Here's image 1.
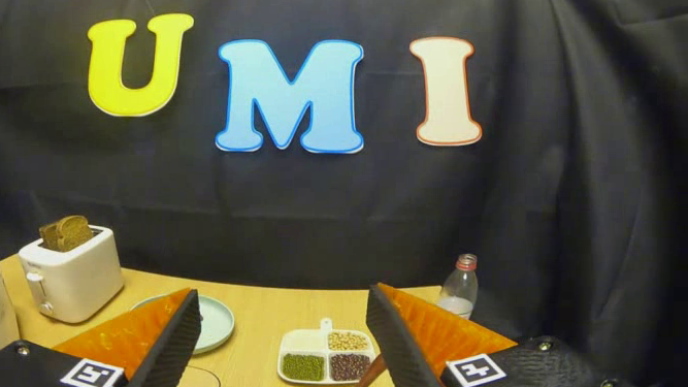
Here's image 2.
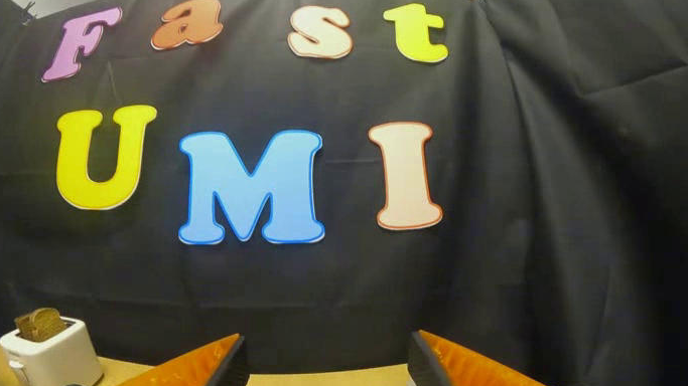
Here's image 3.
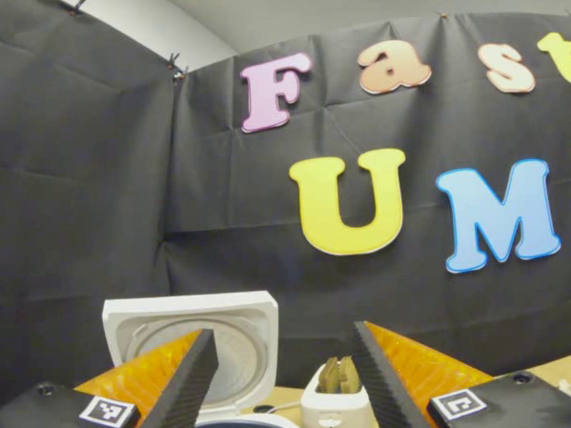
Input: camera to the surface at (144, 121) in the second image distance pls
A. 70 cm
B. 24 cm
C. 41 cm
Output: A
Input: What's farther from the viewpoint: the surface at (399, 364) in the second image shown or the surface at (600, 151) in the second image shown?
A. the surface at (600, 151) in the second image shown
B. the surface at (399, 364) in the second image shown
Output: B
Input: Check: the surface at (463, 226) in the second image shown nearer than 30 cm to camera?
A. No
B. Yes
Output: A
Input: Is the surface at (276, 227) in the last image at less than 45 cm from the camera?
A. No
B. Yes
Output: A
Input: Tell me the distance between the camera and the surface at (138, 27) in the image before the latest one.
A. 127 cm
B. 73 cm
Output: B
